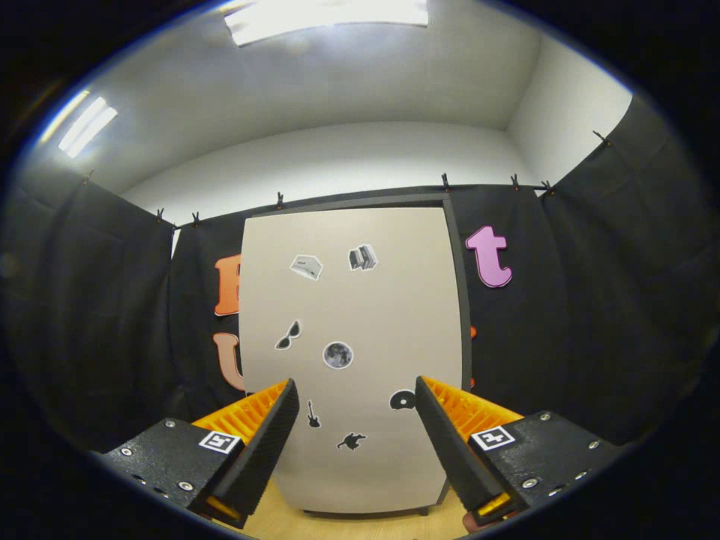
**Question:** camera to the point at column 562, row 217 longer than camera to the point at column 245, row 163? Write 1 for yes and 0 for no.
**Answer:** 0

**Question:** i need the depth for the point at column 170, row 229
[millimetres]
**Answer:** 912

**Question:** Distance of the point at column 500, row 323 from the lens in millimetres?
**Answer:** 683

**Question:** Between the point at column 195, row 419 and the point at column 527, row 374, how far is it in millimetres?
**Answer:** 1330

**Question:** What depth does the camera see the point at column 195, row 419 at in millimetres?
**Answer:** 687

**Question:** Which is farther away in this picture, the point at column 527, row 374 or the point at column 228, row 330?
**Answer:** point at column 228, row 330

